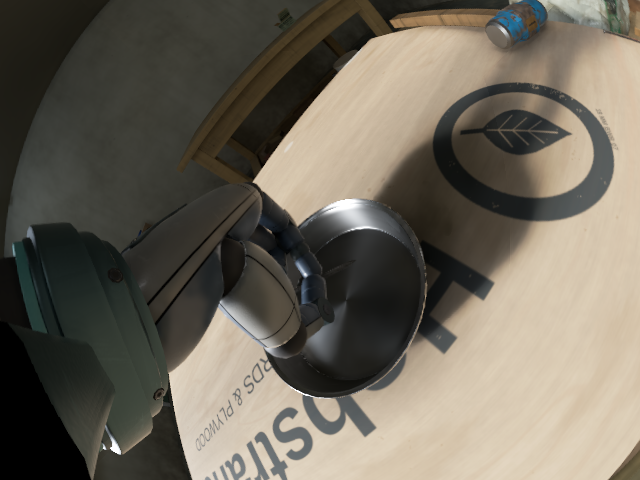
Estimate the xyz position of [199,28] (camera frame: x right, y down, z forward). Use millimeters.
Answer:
(-1299, -2281, 1664)

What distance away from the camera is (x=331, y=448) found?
14.5cm

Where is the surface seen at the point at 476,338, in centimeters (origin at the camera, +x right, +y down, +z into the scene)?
(9.8, 6.2, 12.1)

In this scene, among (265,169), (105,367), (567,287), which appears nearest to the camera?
(105,367)

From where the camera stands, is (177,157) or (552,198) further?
(177,157)

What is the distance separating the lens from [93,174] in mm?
1751

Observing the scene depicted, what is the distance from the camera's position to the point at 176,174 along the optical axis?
7.586 feet

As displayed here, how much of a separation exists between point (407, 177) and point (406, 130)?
2.69 inches

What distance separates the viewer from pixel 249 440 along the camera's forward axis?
19.9 cm

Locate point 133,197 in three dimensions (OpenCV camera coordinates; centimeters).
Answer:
(-209.7, -47.8, 213.0)

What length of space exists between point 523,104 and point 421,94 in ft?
0.426

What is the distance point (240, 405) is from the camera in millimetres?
232

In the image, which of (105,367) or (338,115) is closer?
(105,367)

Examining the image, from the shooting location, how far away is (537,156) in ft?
0.416

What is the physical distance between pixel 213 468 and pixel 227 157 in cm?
281.4

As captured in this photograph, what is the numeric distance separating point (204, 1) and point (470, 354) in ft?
10.880

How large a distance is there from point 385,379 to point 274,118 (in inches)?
116.96

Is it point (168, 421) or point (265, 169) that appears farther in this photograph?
point (168, 421)

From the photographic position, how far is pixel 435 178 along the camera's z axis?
0.190 m

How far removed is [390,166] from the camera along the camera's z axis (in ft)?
0.761

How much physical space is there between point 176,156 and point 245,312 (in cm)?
281.1

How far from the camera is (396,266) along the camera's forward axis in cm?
17.1

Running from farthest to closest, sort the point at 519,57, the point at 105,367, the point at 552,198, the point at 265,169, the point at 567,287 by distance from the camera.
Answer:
the point at 265,169
the point at 519,57
the point at 552,198
the point at 567,287
the point at 105,367
